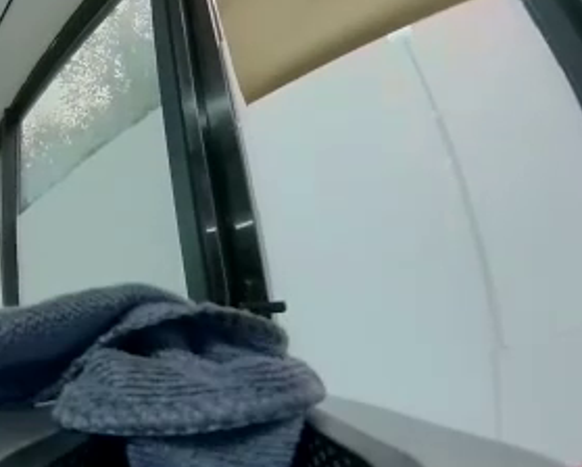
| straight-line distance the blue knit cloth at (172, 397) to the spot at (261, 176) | 26.5 inches |
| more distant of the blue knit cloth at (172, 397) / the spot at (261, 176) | the spot at (261, 176) |
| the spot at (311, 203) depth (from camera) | 26.1 inches |
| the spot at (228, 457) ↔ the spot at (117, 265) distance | 41.9 inches |
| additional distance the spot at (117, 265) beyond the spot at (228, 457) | 35.2 inches |
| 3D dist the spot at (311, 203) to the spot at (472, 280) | 13.2 inches |
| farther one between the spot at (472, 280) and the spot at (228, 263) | the spot at (228, 263) |
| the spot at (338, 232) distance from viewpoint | 25.1 inches |
